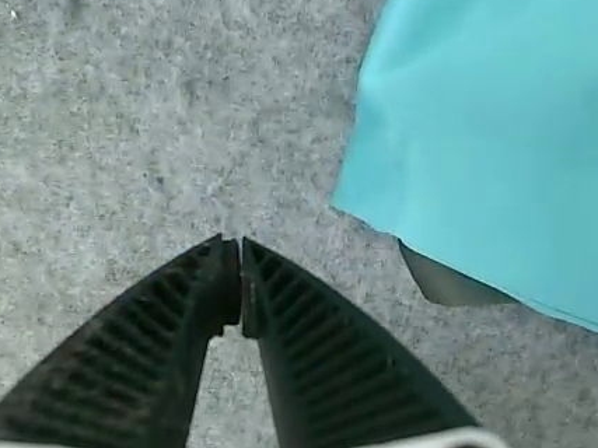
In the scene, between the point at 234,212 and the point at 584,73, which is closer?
the point at 584,73

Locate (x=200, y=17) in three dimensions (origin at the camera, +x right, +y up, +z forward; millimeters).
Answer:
(-32, 67, 201)

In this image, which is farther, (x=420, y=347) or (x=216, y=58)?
(x=420, y=347)

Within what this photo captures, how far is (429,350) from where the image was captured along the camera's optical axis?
24.1 cm

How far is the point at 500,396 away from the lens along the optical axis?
248 mm

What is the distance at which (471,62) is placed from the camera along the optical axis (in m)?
0.179

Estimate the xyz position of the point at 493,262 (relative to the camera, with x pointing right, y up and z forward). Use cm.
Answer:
(5.5, -1.1, 18.4)

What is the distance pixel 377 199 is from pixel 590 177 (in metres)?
0.060

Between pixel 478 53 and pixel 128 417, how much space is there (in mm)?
139

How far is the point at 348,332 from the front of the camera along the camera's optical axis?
0.107m

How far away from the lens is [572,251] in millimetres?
186

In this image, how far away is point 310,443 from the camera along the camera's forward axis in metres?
0.088

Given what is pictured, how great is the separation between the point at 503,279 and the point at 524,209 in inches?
0.81

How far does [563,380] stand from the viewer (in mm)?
247

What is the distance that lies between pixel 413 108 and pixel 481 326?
96 mm

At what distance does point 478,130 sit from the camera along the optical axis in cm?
18.1

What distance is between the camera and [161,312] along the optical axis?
11.0cm

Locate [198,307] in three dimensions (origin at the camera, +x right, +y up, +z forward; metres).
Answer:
(-0.018, -0.015, 0.114)

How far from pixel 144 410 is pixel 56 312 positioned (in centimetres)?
15.8

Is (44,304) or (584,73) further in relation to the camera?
(44,304)

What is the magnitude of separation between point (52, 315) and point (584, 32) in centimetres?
19.7
